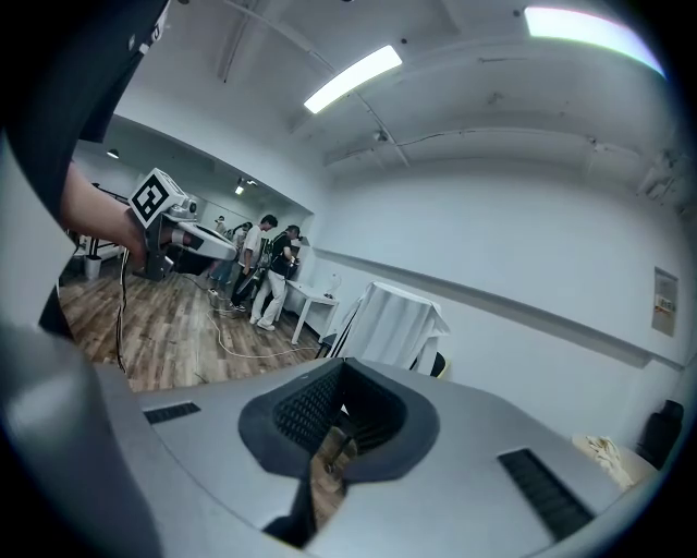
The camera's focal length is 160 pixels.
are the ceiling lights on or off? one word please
on
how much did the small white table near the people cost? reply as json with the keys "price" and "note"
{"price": null, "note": "can't tell the price from a photo"}
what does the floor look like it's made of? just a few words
wood or wood-look planks
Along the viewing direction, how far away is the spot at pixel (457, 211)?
Roughly 1.56 m
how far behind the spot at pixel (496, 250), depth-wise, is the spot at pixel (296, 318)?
Roughly 2.02 m
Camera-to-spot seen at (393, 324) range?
Roughly 0.61 m
